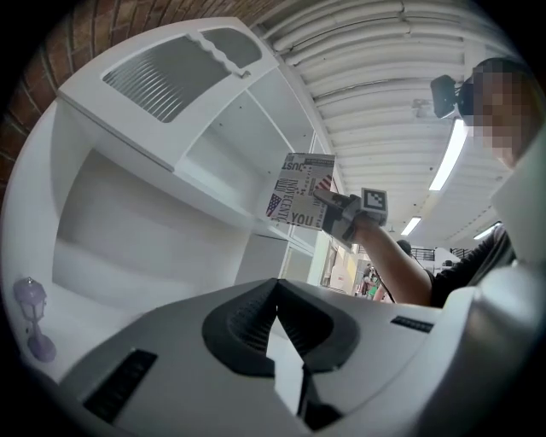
> Now determine: point 351,229 or point 353,178, which is farther from the camera?
Point 353,178.
> Which one is more in the foreground, point 376,173 or point 349,186?
Point 376,173.
> I'd like to know the distance between point 349,186 and point 353,178.
24.6 cm.
